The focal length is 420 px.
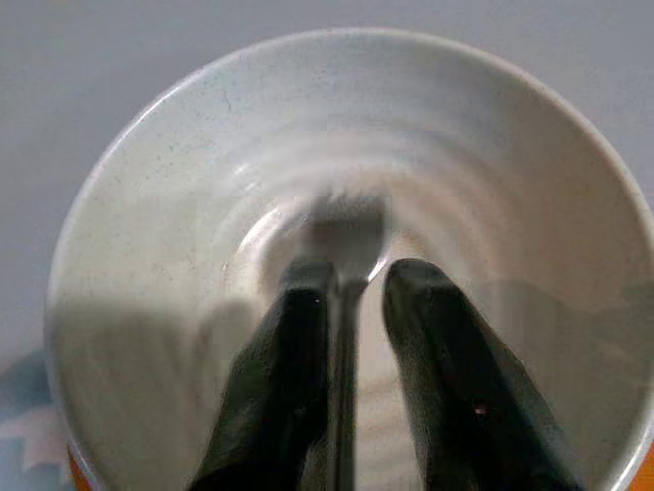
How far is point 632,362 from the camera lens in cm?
9.3

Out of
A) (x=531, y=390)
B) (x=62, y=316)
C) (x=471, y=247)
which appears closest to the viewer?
(x=531, y=390)

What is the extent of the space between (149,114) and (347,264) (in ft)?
0.259

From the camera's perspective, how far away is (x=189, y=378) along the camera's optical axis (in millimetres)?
132

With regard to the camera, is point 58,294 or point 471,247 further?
point 471,247

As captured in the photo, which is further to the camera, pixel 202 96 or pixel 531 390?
pixel 202 96

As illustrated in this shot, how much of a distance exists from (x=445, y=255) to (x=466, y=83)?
5.4cm

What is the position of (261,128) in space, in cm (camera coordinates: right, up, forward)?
(-2.3, 3.8, 14.1)

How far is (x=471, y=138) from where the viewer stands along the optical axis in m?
0.131

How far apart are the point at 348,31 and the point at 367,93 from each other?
0.065ft

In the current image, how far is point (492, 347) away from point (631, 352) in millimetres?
52

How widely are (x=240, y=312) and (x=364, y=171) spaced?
66 mm

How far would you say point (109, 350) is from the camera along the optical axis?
11.7 centimetres

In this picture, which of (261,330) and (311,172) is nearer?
(261,330)

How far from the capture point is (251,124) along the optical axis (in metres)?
0.140

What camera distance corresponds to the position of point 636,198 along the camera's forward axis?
3.99 inches

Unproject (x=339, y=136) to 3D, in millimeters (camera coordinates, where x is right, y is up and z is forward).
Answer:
(4, 36, 145)

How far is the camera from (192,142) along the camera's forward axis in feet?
0.440

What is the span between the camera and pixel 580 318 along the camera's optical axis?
0.111 metres

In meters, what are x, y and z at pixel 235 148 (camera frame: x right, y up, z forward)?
(-0.031, 0.031, 0.142)

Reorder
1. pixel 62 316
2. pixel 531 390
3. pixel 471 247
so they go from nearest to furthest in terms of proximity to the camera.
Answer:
pixel 531 390
pixel 62 316
pixel 471 247

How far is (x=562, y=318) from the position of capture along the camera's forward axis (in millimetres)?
115

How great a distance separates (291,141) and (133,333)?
8.1 centimetres
